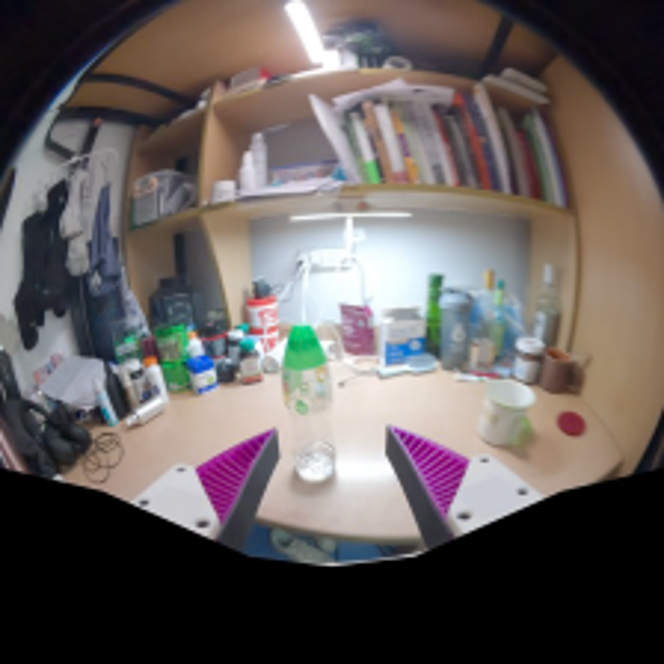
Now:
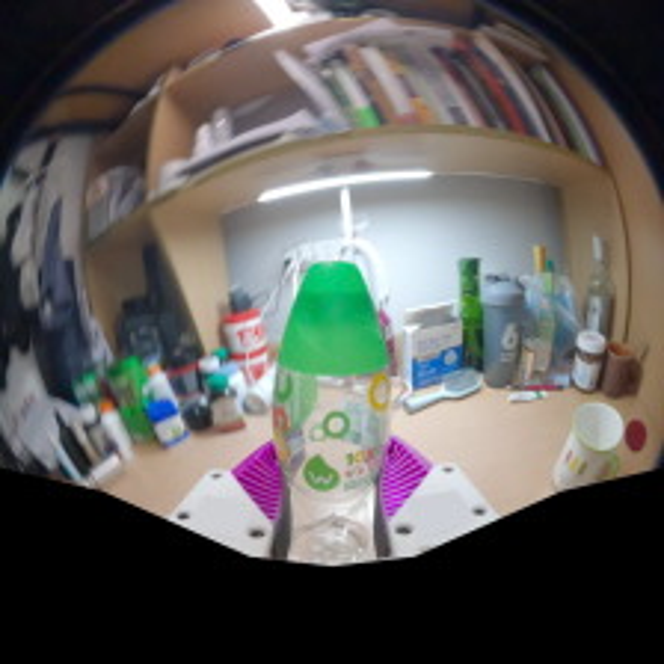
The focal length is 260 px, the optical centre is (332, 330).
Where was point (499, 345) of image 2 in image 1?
[450, 338]
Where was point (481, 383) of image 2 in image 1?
[437, 366]
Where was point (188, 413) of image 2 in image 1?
[218, 369]
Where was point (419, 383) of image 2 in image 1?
[390, 360]
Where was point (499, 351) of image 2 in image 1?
[450, 343]
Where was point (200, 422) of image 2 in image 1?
[226, 376]
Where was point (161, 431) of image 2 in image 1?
[198, 380]
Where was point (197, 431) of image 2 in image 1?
[223, 382]
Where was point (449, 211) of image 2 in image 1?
[430, 234]
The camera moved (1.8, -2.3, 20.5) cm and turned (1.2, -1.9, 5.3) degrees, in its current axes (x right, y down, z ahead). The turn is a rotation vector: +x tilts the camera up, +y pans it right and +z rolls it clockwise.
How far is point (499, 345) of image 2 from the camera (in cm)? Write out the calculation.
In image 1: (450, 338)
Lens distortion: too large to triangulate
Depth by eye: about 41.0 cm
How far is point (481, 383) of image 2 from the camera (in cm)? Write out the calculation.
In image 1: (437, 366)
Lens distortion: too large to triangulate
Depth by eye: about 46.5 cm
